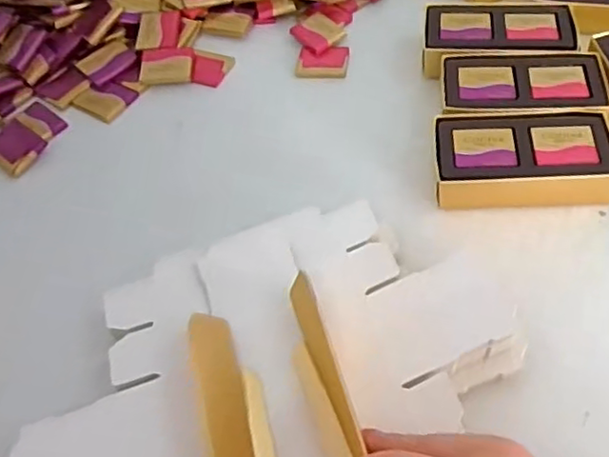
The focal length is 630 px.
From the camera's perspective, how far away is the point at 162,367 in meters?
0.35

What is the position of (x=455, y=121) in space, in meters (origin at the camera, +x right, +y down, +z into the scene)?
(0.100, -0.071, 0.403)

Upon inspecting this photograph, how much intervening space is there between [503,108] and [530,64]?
48 mm

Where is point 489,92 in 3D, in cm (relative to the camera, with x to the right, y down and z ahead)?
(12.8, -9.3, 41.4)

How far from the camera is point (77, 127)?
19.23 inches

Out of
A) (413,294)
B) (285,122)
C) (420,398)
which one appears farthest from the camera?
(285,122)

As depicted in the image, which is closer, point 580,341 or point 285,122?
point 580,341

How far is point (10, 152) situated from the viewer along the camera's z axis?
479 millimetres

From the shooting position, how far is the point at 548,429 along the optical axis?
0.32m

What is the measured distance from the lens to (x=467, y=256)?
36.9 centimetres

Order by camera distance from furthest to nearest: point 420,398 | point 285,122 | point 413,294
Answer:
point 285,122 > point 413,294 > point 420,398

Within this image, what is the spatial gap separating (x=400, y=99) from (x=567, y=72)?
4.92 inches

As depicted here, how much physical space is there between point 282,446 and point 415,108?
0.831 ft

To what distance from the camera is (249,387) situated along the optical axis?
335 millimetres

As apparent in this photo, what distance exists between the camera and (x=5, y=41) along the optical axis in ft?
1.74

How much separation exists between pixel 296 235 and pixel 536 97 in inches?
7.32

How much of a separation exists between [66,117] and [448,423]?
1.164 feet

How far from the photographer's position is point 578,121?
1.261 feet

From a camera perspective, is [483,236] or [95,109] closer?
[483,236]

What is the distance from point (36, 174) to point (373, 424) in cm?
30.3

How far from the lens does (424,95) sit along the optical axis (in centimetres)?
46.2

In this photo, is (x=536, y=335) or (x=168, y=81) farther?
(x=168, y=81)

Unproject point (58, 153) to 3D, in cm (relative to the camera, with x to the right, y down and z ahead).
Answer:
(-17.2, -5.6, 48.0)
